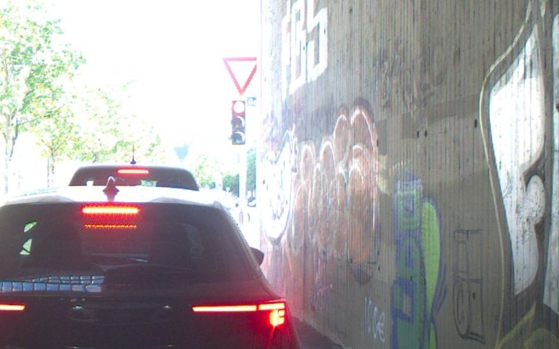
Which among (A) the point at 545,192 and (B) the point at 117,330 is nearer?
(B) the point at 117,330

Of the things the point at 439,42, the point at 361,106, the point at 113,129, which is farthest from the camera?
the point at 113,129

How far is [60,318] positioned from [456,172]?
3484mm

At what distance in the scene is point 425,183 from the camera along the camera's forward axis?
24.8ft

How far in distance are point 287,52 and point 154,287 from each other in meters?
9.53

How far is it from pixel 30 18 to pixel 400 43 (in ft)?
157

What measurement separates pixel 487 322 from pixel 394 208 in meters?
2.17

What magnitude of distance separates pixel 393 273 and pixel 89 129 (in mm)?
59224

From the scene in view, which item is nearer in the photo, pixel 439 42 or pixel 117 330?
pixel 117 330

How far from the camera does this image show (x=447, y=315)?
23.3 ft

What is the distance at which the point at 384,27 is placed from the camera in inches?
345

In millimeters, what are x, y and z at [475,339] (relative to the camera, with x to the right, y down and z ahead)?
(1204, 972, 6596)

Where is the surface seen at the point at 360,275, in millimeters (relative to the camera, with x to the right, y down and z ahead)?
(727, 875, 9616)

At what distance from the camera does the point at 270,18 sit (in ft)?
49.6

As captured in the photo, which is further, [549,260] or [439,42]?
[439,42]

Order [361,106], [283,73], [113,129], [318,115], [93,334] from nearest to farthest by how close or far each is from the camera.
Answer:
[93,334], [361,106], [318,115], [283,73], [113,129]

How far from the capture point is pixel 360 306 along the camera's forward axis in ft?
31.4

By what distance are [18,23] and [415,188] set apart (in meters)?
47.7

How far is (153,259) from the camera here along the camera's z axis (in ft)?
14.3

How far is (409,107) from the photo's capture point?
26.4 ft

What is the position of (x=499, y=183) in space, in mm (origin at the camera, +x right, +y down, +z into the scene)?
(1273, 53, 6259)

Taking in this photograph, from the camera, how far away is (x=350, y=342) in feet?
32.9

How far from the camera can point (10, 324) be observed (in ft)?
13.8
